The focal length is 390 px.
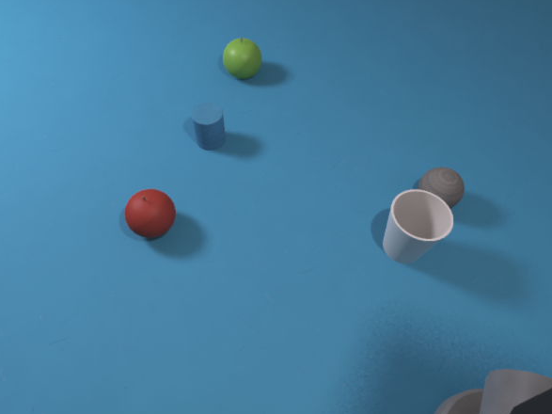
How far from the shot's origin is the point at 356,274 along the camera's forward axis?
570 mm

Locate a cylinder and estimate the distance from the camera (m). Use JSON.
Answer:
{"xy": [209, 126], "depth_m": 0.643}

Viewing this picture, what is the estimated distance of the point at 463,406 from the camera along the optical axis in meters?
0.448

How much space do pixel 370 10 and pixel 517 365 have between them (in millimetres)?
823

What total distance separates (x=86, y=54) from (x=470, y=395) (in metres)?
0.919

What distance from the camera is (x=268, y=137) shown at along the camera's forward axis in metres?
0.714

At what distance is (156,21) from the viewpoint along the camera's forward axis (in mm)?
912

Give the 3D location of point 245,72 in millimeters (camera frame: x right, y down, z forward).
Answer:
(-59, -264, 767)

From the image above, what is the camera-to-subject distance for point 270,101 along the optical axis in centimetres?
76.9

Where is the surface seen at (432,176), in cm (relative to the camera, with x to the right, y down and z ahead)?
(23.7, -4.7, 60.0)

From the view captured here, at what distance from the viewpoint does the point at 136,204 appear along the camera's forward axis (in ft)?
1.793

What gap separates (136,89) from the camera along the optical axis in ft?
2.548

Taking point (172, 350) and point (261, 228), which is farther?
point (261, 228)

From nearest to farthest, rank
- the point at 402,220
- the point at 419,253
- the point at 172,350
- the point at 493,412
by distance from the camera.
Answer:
the point at 493,412 → the point at 172,350 → the point at 419,253 → the point at 402,220

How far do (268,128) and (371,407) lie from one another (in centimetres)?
47.9

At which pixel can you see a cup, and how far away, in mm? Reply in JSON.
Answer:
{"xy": [418, 222], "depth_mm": 583}

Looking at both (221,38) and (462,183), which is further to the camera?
(221,38)

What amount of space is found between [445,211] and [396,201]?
6.5 cm

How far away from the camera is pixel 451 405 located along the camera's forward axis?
1.472 feet

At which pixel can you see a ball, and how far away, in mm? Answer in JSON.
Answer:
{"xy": [443, 184], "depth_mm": 588}
